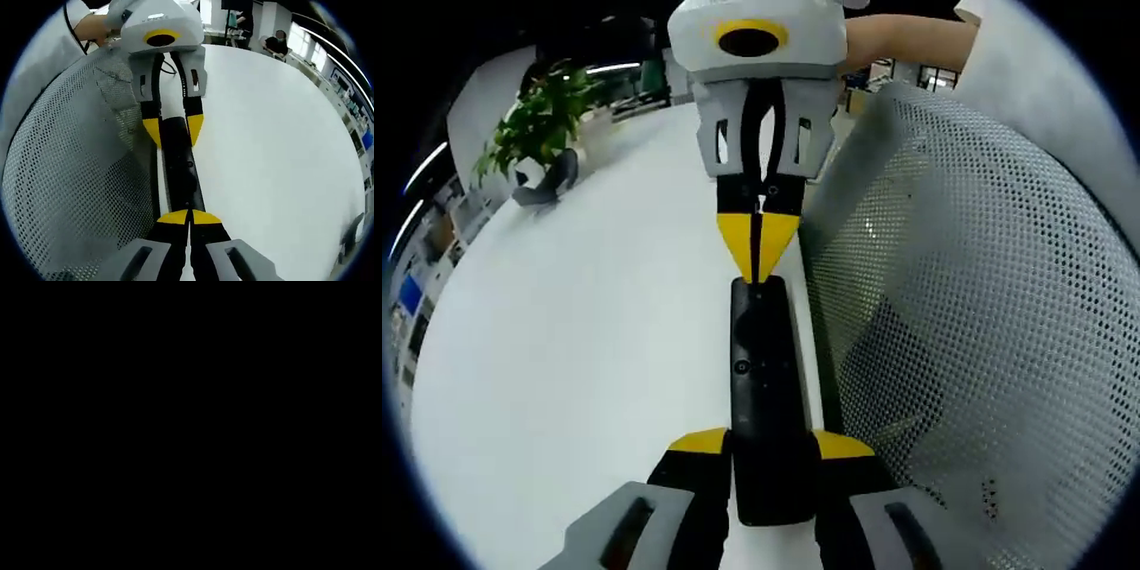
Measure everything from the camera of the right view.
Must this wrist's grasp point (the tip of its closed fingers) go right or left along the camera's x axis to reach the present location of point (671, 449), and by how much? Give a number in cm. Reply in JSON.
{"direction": "left", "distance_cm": 3.7}

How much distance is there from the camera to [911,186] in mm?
144

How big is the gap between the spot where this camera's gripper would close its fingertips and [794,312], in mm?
63

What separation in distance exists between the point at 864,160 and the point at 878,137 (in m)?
0.026

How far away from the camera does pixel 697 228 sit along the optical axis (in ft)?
0.776

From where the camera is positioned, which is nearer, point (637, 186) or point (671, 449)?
point (671, 449)

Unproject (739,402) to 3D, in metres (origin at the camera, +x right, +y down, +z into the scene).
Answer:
(-0.017, 0.051, 0.123)

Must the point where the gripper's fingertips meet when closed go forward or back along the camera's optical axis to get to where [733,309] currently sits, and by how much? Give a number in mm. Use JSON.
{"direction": "forward", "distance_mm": 34}

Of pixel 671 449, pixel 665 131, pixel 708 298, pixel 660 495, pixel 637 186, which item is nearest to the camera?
pixel 660 495

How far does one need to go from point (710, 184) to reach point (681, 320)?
0.206m

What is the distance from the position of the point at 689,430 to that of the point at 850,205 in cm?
20.5

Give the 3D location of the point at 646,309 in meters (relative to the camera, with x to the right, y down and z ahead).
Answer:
(-0.100, 0.004, 0.180)

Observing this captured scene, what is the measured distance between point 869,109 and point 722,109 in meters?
0.137

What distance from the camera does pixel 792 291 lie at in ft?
0.590

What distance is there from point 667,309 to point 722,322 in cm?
4.6

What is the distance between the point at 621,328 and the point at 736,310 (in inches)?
3.85

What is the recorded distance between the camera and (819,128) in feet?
0.369

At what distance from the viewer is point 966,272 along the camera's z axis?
0.369 feet

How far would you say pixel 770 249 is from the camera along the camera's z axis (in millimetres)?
156

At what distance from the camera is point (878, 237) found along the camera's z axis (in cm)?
17.1

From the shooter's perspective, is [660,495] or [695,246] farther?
[695,246]

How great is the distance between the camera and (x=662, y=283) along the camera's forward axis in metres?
0.195

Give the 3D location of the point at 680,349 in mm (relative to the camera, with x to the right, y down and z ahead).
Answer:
(-63, 31, 160)

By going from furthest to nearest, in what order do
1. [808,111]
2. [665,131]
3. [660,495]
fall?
[665,131] > [808,111] > [660,495]

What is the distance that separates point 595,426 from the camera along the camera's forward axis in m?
0.123

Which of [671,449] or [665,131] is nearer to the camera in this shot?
[671,449]

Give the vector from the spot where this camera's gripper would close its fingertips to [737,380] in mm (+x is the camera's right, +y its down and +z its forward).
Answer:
(-17, -9, 6)
